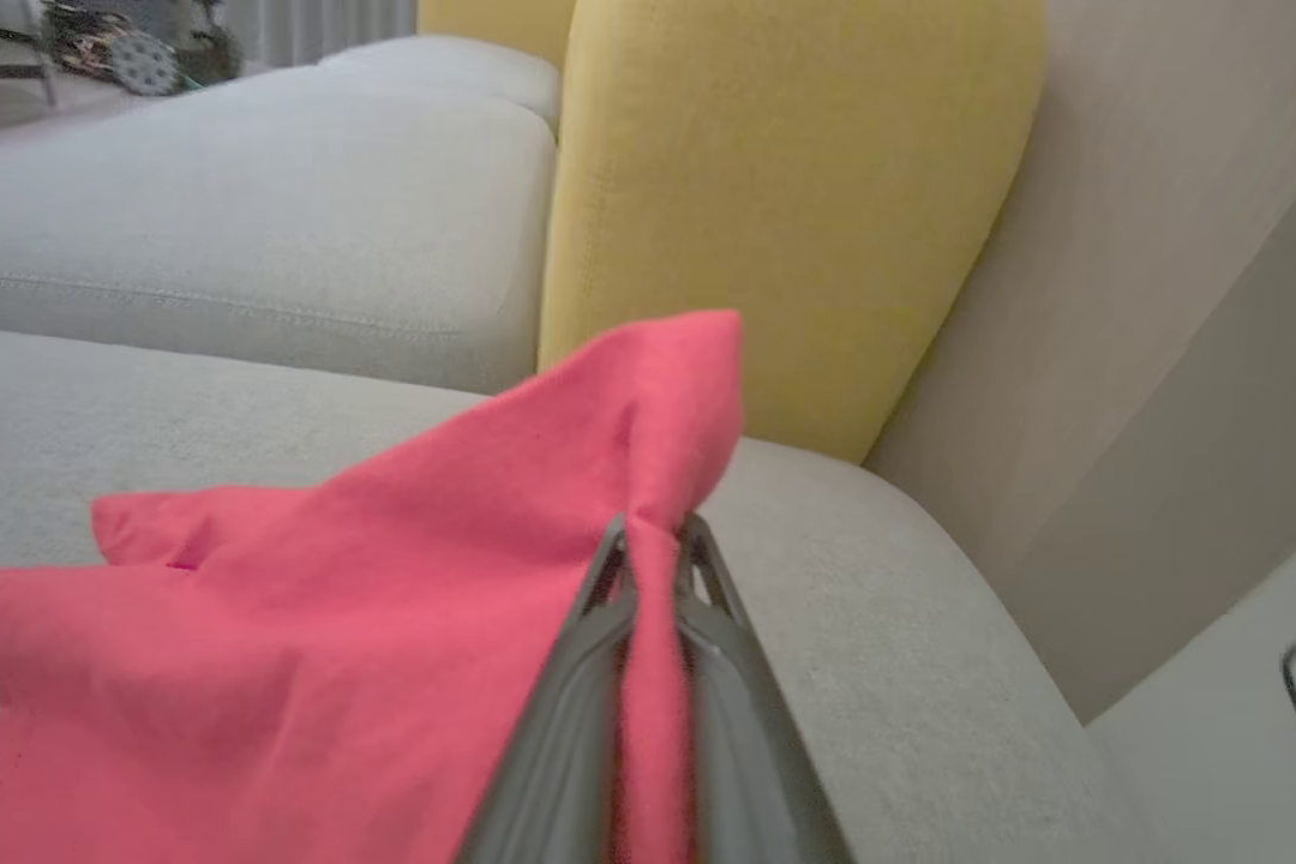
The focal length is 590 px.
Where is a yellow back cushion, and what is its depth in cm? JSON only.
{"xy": [797, 130], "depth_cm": 36.4}
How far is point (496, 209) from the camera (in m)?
0.72
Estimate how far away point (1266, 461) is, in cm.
35.3
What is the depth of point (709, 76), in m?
0.35
